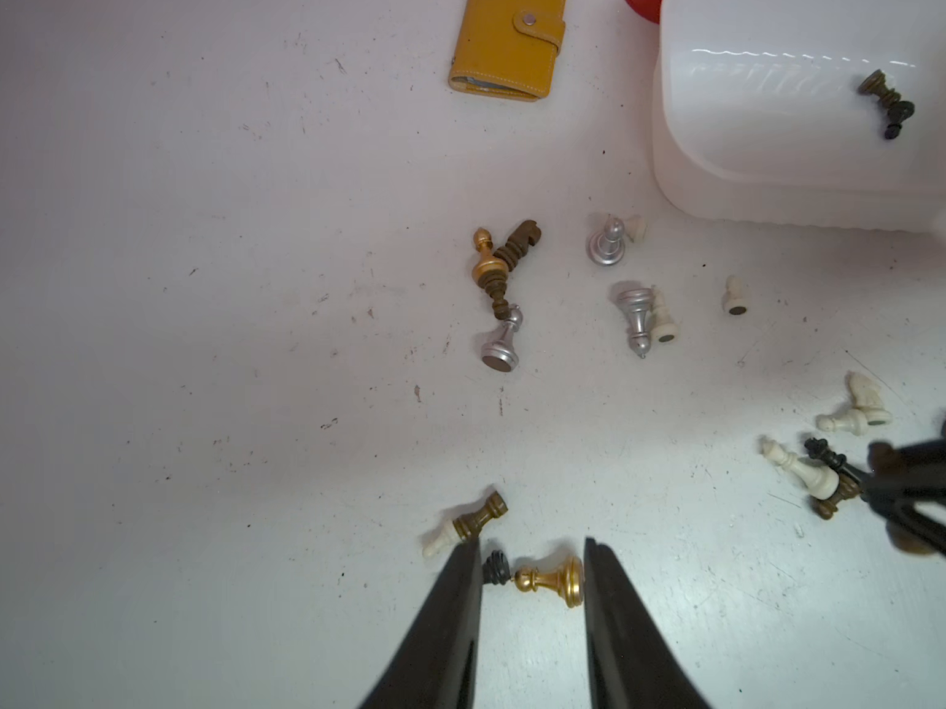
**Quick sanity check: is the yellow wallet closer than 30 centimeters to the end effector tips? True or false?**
False

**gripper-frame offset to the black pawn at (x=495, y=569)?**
Left by 1.8 centimeters; down by 13.0 centimeters; forward by 9.1 centimeters

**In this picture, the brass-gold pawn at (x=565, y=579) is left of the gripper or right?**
Right

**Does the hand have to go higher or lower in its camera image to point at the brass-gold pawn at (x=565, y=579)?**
Down

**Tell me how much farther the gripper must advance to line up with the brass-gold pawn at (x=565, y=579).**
About 8.8 centimeters

